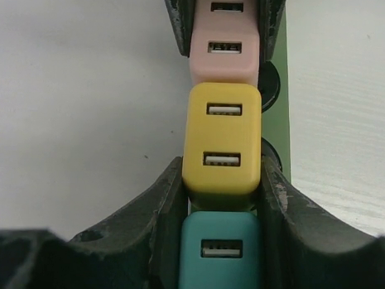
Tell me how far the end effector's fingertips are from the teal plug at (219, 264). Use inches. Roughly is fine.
About 2 inches
